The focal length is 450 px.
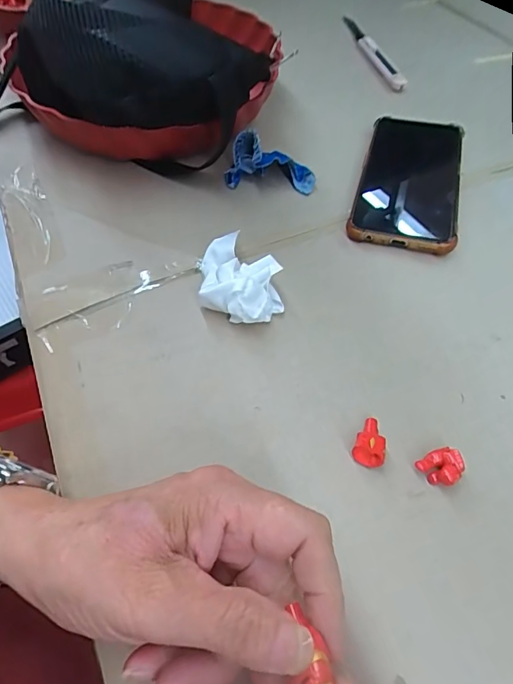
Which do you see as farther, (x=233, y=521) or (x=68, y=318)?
(x=68, y=318)

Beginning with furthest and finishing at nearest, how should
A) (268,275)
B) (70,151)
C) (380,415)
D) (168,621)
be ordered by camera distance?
(70,151), (268,275), (380,415), (168,621)

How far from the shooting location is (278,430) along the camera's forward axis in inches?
10.17

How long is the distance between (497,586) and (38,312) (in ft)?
1.015

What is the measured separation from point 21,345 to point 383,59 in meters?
0.524

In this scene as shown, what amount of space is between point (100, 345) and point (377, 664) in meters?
0.227

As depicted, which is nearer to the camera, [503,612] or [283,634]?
[283,634]

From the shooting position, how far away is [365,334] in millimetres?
288

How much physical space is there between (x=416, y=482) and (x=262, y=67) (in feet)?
0.997

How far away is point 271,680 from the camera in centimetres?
16.6

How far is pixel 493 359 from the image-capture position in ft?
0.924

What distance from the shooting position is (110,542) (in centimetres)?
16.2

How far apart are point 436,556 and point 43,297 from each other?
0.287 m

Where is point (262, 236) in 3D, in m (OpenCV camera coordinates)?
(0.005, -0.080, 0.344)

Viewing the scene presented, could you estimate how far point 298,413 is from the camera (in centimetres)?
26.2

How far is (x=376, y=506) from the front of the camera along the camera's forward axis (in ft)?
0.770

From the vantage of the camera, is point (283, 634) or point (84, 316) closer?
point (283, 634)

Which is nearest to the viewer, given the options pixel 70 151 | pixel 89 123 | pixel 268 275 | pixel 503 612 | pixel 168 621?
pixel 168 621

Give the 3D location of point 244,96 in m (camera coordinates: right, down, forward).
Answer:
(-0.009, -0.190, 0.352)

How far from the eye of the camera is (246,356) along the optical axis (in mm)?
281

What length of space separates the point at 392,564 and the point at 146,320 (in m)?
0.199

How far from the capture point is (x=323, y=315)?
29.7 centimetres

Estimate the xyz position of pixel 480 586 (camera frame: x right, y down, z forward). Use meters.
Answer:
(0.106, 0.116, 0.215)
